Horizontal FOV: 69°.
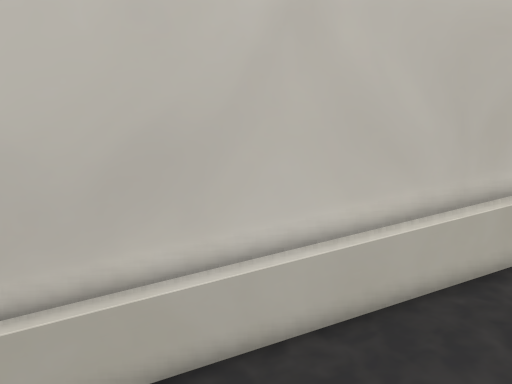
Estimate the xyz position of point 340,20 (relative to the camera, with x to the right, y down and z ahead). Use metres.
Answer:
(0.117, -0.238, 0.516)

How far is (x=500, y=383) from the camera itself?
38.4cm

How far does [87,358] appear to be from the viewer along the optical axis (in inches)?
16.61

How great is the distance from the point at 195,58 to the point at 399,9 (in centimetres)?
31.4

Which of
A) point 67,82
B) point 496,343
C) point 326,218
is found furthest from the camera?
point 326,218

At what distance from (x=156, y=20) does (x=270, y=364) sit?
0.44m

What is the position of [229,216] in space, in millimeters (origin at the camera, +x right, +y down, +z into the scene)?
(-36, 33, 502)

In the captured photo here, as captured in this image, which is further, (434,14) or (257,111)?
(434,14)

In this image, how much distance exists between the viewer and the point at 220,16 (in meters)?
0.46

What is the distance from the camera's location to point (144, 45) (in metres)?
0.44

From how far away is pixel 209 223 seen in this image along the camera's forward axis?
49.4 cm

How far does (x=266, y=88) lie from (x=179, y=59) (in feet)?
0.39

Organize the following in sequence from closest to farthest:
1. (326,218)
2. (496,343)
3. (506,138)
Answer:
(496,343), (326,218), (506,138)

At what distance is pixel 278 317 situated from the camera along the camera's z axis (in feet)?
1.63

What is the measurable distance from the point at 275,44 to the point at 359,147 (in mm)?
192

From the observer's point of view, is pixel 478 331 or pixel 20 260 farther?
pixel 478 331

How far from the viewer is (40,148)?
0.42 metres

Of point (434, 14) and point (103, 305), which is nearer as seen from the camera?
point (103, 305)

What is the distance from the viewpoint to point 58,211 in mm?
433

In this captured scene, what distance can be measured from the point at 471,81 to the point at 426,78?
0.302ft

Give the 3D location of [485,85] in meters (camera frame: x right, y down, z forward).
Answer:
(0.381, -0.177, 0.617)

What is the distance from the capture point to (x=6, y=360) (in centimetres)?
39.5

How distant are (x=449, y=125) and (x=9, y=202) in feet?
2.07
